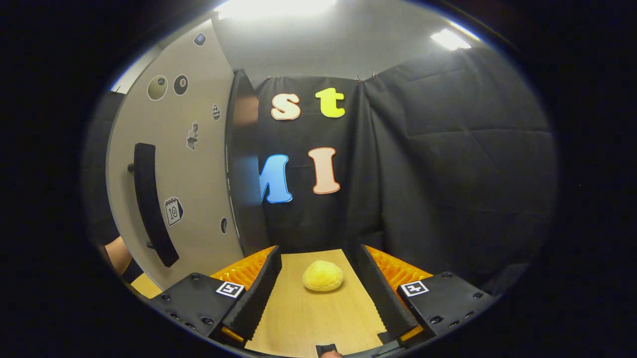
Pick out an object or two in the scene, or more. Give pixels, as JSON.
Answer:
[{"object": "wooden table", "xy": [308, 323]}]

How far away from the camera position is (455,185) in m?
0.477

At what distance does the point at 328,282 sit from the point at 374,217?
0.484 metres

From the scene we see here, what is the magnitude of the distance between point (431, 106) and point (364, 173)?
1.819ft

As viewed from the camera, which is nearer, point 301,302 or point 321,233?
point 301,302

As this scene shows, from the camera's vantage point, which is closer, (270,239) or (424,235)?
(424,235)

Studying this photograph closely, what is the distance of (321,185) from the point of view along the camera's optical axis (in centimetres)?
89.2

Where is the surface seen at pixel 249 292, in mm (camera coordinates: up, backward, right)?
(-72, -65, -41)

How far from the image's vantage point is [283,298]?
0.475m

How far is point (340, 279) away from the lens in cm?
53.3

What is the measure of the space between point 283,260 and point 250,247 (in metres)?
0.433

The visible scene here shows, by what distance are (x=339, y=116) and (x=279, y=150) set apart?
0.431m

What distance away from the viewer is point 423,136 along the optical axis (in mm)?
576

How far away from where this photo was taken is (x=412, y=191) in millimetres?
674

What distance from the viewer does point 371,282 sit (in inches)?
3.71

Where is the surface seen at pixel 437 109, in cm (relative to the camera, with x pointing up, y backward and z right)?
(36.6, -48.5, 52.0)

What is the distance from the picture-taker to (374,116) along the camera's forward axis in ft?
2.680
